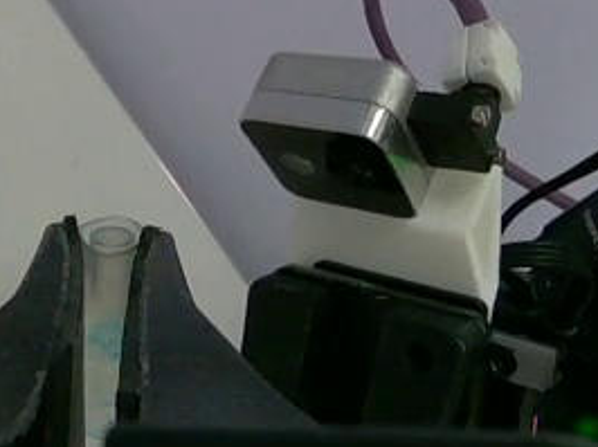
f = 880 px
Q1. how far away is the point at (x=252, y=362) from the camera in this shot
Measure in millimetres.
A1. From the lens, the point at (x=252, y=362) is about 240mm away.

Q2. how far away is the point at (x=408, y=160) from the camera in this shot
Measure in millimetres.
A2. From the lens, the point at (x=408, y=160) is about 227mm away.

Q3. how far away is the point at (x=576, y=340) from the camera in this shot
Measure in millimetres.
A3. From the lens, the point at (x=576, y=340) is about 293mm away.

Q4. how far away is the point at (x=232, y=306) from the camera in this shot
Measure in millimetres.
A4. From the lens, the point at (x=232, y=306) is about 812mm away.

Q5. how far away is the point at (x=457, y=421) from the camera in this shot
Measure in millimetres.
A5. From the lens, the point at (x=457, y=421) is about 223mm away.

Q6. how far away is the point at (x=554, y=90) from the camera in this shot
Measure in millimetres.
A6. From the lens, the point at (x=554, y=90) is about 781mm away.

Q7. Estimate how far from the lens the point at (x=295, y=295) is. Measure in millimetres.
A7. The estimated depth of the point at (x=295, y=295) from the camera is 235mm.

